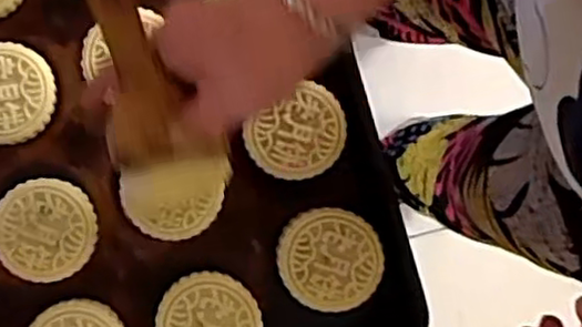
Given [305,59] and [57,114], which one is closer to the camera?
[305,59]

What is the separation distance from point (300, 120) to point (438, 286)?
2.735ft

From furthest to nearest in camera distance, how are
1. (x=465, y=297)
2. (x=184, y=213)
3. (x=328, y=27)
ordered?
(x=465, y=297) > (x=184, y=213) > (x=328, y=27)

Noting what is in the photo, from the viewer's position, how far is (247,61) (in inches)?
15.72

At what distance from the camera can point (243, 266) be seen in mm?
543

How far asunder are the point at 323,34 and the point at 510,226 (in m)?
0.395

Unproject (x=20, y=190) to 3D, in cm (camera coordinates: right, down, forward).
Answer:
(-18.7, 1.9, 49.5)

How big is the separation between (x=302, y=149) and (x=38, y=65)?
0.642 ft

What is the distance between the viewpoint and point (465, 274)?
1282 mm

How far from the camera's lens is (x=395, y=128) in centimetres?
124.7

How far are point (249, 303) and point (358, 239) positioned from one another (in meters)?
0.086

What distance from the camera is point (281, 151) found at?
0.523 m

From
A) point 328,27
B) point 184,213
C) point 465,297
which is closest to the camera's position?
point 328,27

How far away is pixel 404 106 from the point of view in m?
1.253

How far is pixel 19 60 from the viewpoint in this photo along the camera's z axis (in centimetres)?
49.8

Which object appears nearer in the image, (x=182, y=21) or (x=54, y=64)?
(x=182, y=21)

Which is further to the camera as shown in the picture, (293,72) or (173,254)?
(173,254)

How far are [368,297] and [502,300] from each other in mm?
822

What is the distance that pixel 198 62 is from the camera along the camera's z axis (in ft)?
1.315

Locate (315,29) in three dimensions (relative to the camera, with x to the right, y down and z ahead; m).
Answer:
(0.013, -0.071, 0.394)

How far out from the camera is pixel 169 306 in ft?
1.667

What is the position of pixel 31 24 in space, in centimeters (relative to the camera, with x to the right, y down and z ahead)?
(-19.3, -10.3, 52.7)

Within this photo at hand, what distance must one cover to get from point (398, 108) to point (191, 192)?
0.794m
